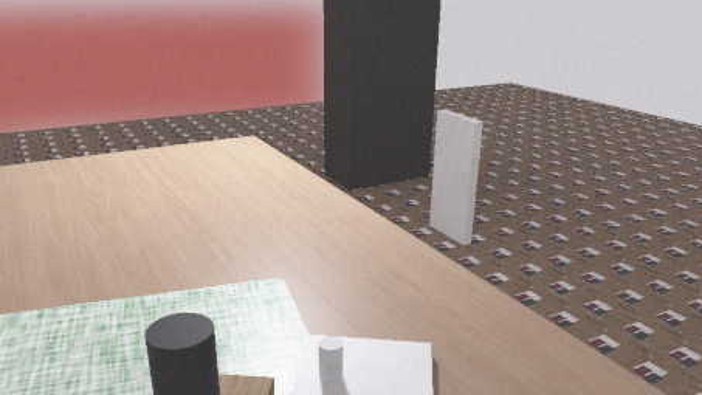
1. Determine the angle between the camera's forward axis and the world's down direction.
Around 70°
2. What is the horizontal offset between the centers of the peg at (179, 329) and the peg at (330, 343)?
Around 3.9 in
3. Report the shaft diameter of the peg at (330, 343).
Around 0.6 in
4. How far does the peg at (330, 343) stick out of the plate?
Around 1.0 in
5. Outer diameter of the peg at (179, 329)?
Around 1.4 in
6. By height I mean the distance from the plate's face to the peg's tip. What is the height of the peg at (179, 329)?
Around 2.7 in
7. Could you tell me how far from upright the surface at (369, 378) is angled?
Around 90°
